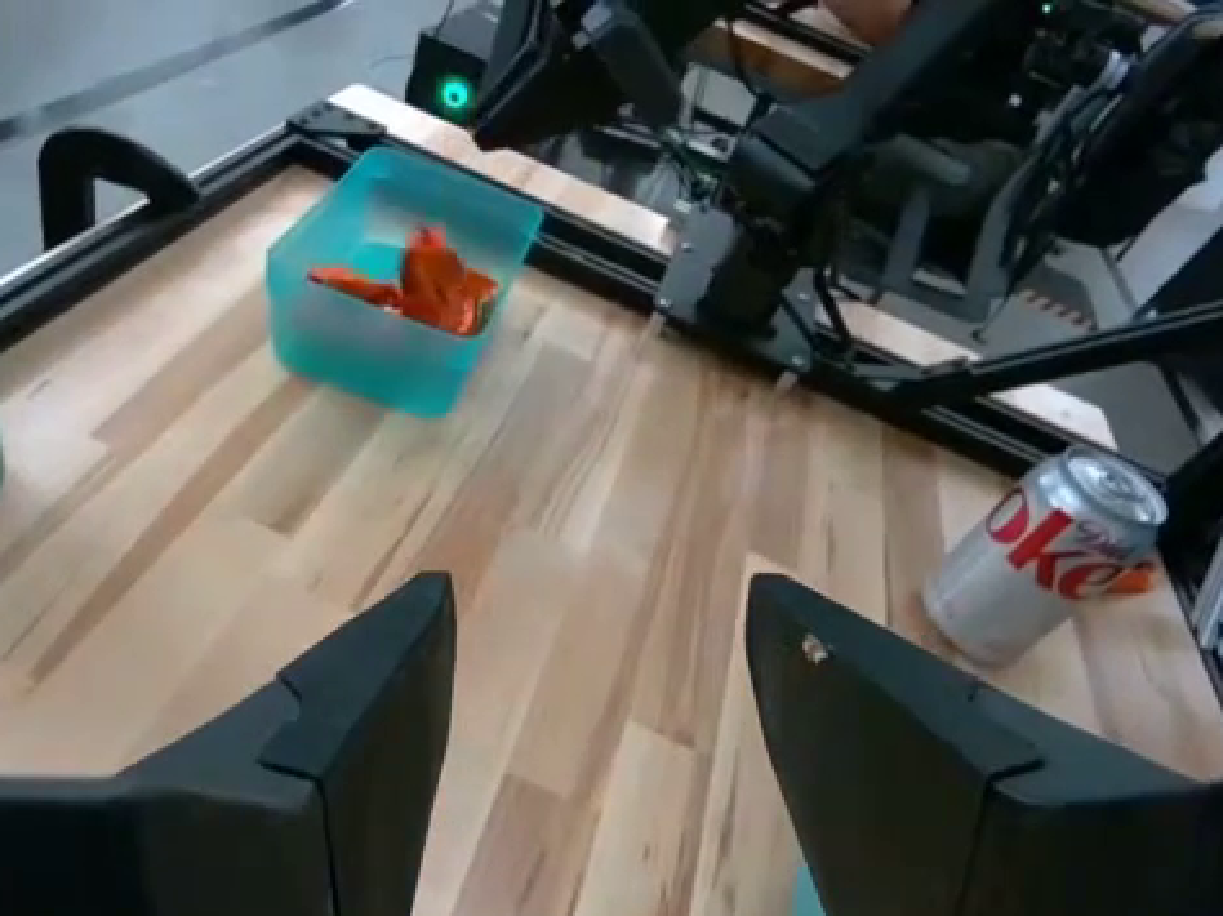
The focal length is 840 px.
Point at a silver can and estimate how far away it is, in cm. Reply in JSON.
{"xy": [1072, 530], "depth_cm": 41.3}
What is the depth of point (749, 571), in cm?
48.0
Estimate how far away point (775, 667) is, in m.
0.096
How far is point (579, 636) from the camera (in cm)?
41.2
